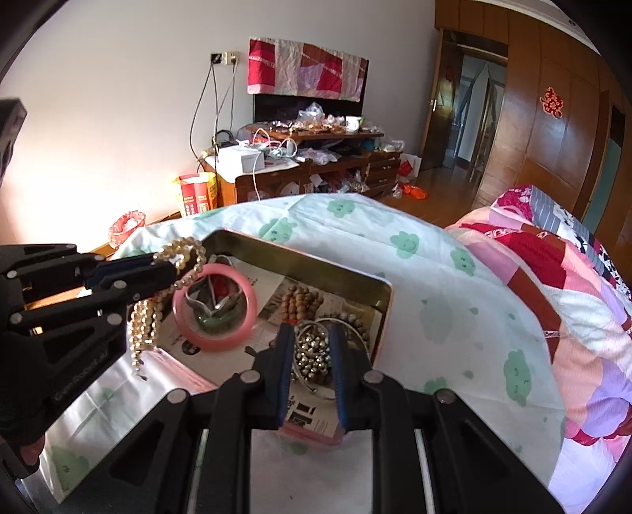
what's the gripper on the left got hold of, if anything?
a string of shiny beads

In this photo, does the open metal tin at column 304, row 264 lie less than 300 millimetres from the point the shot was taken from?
Yes

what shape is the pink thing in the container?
a round ring

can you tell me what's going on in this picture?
robot grippers are working over a bed in a bedroom, with a container of beads and bangles on the sheet and a cluttered tv stand behind.

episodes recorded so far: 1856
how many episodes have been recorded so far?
1856 episodes have been recorded so far.

